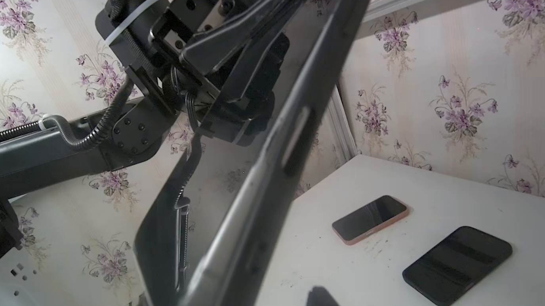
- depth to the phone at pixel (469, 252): 42.4 cm.
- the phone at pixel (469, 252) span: 15.2 cm.
